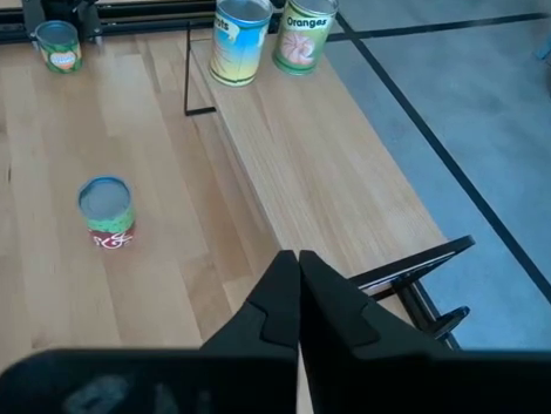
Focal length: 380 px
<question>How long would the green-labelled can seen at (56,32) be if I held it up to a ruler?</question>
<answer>8.7 centimeters</answer>
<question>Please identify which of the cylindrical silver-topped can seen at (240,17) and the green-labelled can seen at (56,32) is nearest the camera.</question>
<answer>the cylindrical silver-topped can</answer>
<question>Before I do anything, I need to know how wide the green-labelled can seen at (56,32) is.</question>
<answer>6.2 centimeters</answer>
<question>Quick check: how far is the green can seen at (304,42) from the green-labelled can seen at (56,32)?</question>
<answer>42.7 centimeters</answer>
